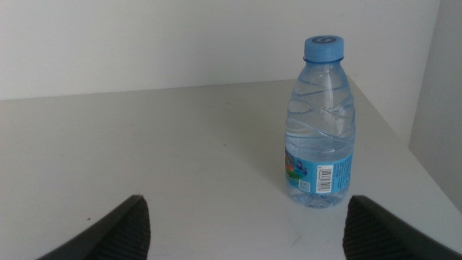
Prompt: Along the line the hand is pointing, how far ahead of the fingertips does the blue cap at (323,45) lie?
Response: 17.0 centimeters

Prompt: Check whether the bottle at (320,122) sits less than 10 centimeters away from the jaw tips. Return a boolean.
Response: false

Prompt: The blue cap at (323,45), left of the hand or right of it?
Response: right

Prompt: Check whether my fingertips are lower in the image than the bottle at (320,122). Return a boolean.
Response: true

